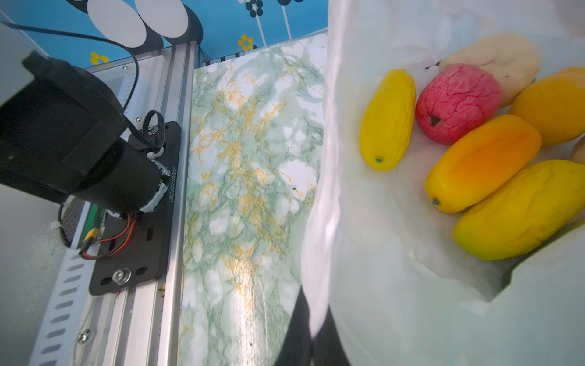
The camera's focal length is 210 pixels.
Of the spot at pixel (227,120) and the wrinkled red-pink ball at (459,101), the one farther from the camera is the spot at pixel (227,120).
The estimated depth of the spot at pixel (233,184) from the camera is 24.4 cm.
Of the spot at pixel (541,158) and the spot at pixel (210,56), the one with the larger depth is the spot at pixel (210,56).
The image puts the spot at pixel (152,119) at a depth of 27.9 cm.
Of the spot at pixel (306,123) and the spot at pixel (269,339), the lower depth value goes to the spot at pixel (269,339).
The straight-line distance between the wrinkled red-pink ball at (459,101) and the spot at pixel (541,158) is 8.8 cm.
